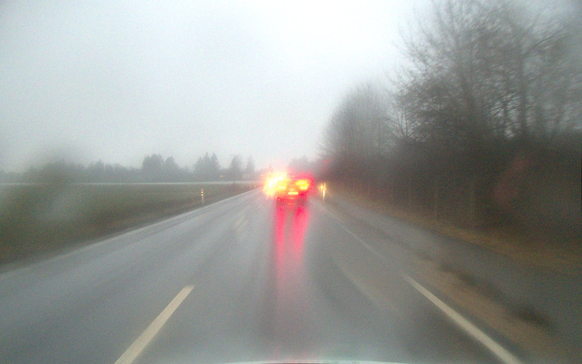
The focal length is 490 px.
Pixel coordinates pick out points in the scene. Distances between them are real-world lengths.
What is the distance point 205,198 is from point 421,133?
19.2 m

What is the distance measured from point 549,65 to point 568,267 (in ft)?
29.8

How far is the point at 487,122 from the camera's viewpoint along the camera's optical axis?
19.1 m

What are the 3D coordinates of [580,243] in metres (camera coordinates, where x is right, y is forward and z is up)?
(8.29, 14.23, -1.78)

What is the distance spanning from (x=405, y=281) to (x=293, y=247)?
16487 mm

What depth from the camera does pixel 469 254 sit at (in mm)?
11784

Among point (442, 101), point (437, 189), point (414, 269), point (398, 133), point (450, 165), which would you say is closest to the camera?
point (414, 269)

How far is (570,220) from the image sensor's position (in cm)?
1458

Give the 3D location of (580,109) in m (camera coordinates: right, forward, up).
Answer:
(9.06, 15.58, 2.11)

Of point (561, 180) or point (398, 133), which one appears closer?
point (561, 180)

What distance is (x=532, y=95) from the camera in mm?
17155

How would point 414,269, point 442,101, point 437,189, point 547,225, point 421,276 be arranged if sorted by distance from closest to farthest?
point 421,276 → point 414,269 → point 547,225 → point 442,101 → point 437,189

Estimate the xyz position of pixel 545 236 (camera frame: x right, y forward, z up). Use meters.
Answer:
(8.36, 16.36, -1.82)

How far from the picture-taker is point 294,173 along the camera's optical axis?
80.0 ft

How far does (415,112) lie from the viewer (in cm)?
2086

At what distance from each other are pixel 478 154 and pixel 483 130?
8.67 ft

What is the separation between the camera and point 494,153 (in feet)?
64.8

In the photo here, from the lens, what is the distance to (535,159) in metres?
17.7

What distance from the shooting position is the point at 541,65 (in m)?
16.9

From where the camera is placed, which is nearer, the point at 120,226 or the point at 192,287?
the point at 192,287

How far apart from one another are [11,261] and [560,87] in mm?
15986

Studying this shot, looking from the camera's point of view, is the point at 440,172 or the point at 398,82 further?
the point at 398,82

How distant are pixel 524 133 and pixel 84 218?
22.0 metres
